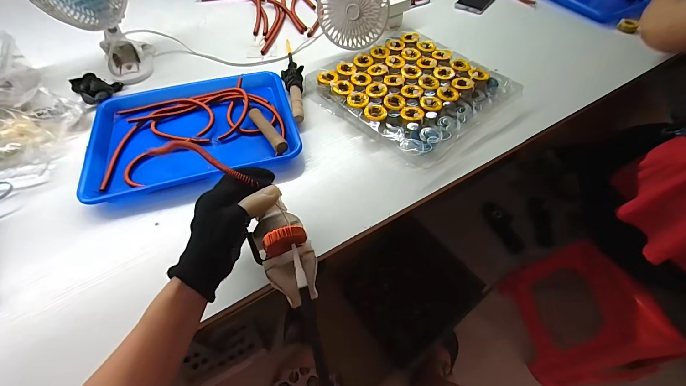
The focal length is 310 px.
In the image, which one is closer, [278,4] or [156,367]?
[156,367]

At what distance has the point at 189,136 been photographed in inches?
21.98

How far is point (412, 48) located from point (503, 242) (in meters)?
0.94

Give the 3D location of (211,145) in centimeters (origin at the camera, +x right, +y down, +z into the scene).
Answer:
(-22.9, -8.3, 54.2)

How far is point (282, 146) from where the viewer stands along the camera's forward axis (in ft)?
1.63

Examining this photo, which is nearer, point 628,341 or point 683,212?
point 683,212

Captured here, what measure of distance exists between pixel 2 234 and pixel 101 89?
30.9 cm

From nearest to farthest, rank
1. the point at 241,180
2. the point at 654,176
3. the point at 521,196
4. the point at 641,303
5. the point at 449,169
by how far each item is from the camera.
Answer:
the point at 241,180 → the point at 449,169 → the point at 654,176 → the point at 641,303 → the point at 521,196

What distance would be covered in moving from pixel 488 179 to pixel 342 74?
1.00 meters

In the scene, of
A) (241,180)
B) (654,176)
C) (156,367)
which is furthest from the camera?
(654,176)

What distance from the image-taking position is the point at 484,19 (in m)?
0.82

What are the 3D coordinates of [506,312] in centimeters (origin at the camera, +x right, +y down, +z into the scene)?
(57.6, 42.1, 109.7)

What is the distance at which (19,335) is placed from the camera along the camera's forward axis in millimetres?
381

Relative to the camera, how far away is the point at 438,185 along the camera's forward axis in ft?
1.62

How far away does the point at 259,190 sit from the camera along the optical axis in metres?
0.34

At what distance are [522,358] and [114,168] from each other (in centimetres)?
125.4

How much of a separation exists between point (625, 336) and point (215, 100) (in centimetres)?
105.4

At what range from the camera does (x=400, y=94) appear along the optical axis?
1.861 feet

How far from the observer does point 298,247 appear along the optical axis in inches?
12.81

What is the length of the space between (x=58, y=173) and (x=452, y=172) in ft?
2.13

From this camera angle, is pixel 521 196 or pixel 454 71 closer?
pixel 454 71

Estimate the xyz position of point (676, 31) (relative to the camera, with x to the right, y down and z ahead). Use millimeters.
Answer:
(610, -296, 571)

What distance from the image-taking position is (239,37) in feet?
2.47
